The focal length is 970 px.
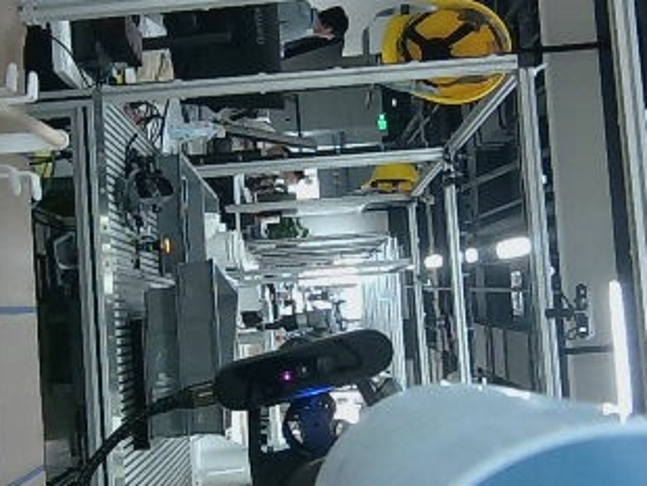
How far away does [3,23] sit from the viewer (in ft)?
4.513

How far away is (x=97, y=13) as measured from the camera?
1463mm

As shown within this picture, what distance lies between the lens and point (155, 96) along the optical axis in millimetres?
2080

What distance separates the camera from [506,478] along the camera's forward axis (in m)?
0.193

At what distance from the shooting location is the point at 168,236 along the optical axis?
8.099 feet

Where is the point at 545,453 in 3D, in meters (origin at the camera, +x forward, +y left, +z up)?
(0.185, -0.042, -0.040)

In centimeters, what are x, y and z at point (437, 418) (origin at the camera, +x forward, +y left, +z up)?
(16.8, -2.0, -3.0)

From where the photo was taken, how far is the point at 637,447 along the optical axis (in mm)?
168

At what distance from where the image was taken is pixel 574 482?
184 mm

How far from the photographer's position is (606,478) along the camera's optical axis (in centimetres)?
17.6

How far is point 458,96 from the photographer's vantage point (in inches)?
84.35

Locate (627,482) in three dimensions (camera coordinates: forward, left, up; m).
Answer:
(0.172, -0.053, -0.042)
